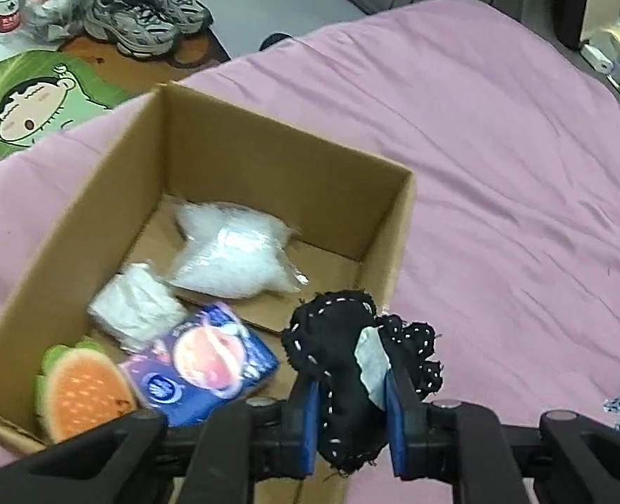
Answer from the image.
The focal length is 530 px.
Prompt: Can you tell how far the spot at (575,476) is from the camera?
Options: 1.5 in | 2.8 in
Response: 2.8 in

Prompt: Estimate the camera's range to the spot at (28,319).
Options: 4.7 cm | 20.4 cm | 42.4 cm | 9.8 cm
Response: 20.4 cm

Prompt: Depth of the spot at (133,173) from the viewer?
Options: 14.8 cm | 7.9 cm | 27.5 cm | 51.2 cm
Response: 27.5 cm

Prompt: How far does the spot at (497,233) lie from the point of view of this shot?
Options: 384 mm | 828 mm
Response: 384 mm

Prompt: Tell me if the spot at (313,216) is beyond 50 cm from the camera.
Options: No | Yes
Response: No

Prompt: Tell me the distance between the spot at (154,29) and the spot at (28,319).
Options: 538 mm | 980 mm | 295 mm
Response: 980 mm

